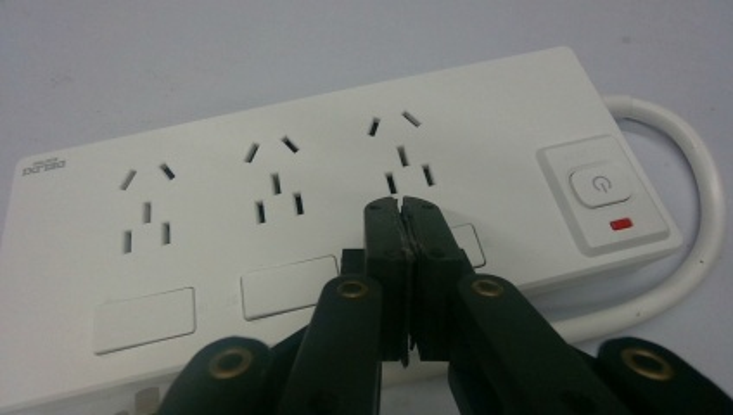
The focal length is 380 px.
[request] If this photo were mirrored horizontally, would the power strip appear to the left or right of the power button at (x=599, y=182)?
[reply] right
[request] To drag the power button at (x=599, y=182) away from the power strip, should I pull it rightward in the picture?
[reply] yes
